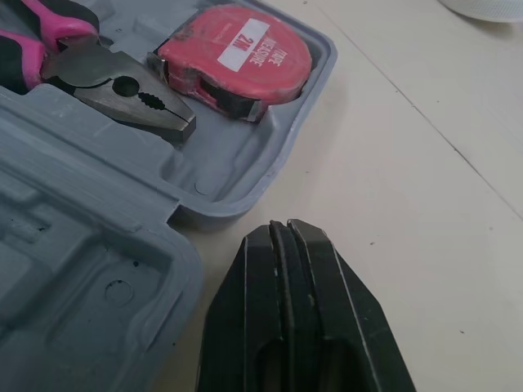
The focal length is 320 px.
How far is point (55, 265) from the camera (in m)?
0.08
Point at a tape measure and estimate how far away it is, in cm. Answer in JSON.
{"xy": [238, 53], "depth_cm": 13.2}
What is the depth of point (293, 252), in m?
0.07
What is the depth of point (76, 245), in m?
0.09
